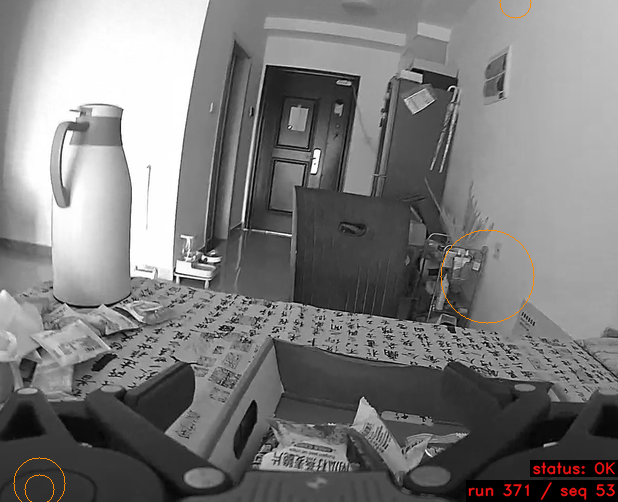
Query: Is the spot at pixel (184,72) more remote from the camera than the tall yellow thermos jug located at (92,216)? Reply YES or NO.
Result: YES
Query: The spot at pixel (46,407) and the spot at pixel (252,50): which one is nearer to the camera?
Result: The spot at pixel (46,407)
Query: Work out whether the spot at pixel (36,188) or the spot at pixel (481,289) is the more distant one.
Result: The spot at pixel (36,188)
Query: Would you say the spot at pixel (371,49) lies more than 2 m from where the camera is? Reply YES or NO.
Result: YES
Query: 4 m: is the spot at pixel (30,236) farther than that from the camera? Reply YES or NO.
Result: NO
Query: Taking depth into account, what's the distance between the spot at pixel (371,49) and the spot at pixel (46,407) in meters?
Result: ~5.1 m
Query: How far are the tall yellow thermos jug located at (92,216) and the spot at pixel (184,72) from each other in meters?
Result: ~2.4 m
